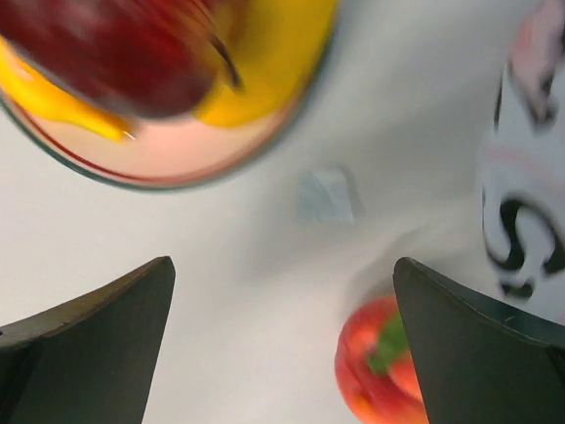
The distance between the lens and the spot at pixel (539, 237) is 212mm.
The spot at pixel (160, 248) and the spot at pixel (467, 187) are 192mm apart.
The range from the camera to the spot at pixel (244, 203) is 235mm.
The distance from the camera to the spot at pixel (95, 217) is 249mm.
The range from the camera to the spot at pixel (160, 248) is 250mm.
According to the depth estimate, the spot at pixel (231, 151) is 216mm from the camera.
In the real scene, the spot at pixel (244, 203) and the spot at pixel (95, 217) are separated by 100mm, point to point.
